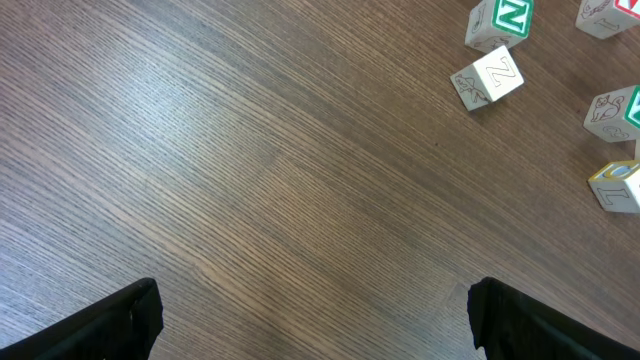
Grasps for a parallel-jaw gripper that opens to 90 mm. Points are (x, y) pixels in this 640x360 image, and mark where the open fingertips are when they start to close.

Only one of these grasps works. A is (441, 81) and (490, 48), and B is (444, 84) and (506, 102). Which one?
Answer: B

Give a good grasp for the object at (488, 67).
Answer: [[441, 90], [512, 95]]

